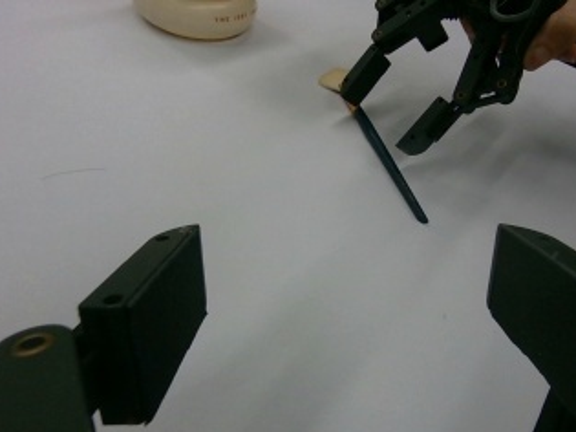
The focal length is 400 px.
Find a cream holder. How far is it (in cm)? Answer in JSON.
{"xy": [196, 19], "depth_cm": 30.3}
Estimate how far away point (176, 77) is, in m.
0.282
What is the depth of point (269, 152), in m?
0.251
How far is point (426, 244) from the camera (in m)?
0.228
